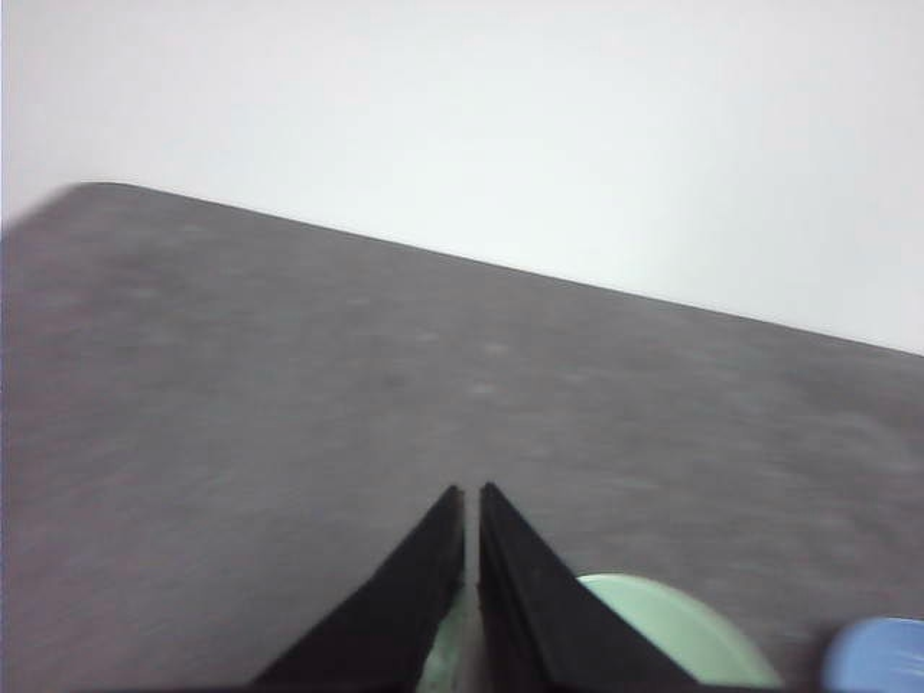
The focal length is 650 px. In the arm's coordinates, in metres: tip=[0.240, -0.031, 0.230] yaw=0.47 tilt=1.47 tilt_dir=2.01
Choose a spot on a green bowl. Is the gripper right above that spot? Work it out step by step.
Green bowl: pixel (666, 634)
Where the gripper would land: below the picture
Gap right in the picture ≈ 0.143 m
Gap up in the picture ≈ 0.137 m
Picture right, in the arm's axes = (cos(yaw), sin(yaw)) = (cos(0.47), sin(0.47)) = (0.892, 0.453)
Picture up, in the arm's axes = (-sin(yaw), cos(yaw)) = (-0.453, 0.892)
Move = gap right × picture right + gap up × picture up = 0.143 × (0.892, 0.453) + 0.137 × (-0.453, 0.892) = (0.065, 0.187) m
Target = tip + move = (0.240, -0.031) + (0.065, 0.187) = (0.305, 0.156) m
Length of the move = √(0.065² + 0.187²) = 0.198 m
Lined up (within 0.02 m)? 0.198 ≥ 0.02, so no
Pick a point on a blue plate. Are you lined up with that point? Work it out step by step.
Blue plate: pixel (881, 659)
Where the gripper would land: below the picture
Gap right in the picture ≈ 0.309 m
Gap up in the picture ≈ 0.177 m
Picture right, in the arm's axes = (cos(yaw), sin(yaw)) = (cos(0.47), sin(0.47)) = (0.892, 0.453)
Picture up, in the arm's axes = (-sin(yaw), cos(yaw)) = (-0.453, 0.892)
Move = gap right × picture right + gap up × picture up = 0.309 × (0.892, 0.453) + 0.177 × (-0.453, 0.892) = (0.195, 0.298) m
Target = tip + move = (0.240, -0.031) + (0.195, 0.298) = (0.435, 0.267) m
Length of the move = √(0.195² + 0.298²) = 0.356 m
Lined up (within 0.02 m)? 0.356 ≥ 0.02, so no
